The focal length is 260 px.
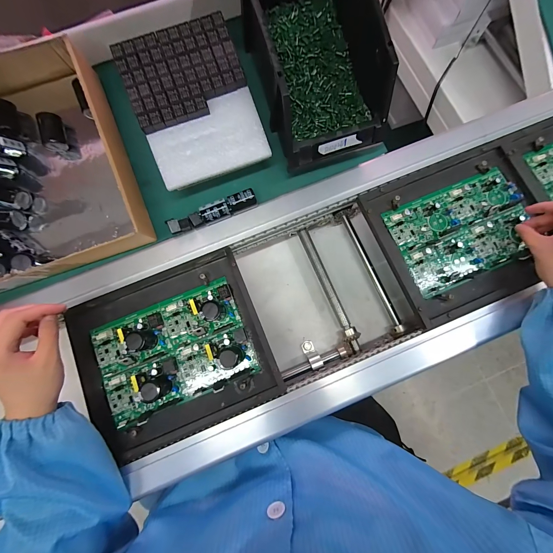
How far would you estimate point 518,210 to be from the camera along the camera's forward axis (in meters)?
0.42

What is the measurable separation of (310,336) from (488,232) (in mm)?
339

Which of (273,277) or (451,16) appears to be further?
(451,16)

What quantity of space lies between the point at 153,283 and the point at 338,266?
13.17 inches

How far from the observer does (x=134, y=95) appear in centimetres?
35.2

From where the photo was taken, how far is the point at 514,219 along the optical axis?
1.374 feet

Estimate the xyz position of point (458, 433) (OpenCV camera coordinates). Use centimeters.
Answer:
(73.3, 63.6, 104.8)

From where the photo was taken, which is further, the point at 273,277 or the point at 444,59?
the point at 444,59

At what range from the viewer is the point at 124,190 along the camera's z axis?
0.35 metres

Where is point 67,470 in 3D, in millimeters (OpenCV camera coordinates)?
(-244, 226, 303)

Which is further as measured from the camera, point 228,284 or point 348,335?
point 348,335

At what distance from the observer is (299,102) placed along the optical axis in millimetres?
411

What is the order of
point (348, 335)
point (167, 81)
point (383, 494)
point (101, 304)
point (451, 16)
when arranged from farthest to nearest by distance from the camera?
point (451, 16) > point (348, 335) > point (101, 304) > point (167, 81) > point (383, 494)

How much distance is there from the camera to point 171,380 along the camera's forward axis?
0.37 meters

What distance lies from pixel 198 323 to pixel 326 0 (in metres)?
0.52

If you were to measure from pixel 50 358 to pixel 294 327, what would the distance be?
355mm

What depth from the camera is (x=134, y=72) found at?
1.157 ft

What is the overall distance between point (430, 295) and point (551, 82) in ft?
1.53

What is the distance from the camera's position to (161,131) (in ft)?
1.19

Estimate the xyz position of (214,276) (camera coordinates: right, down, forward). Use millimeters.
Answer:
(-97, 1, 415)

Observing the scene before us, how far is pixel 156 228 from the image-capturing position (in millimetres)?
422

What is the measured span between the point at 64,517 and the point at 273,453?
9.71 inches

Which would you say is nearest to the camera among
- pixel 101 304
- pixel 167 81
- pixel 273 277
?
pixel 167 81
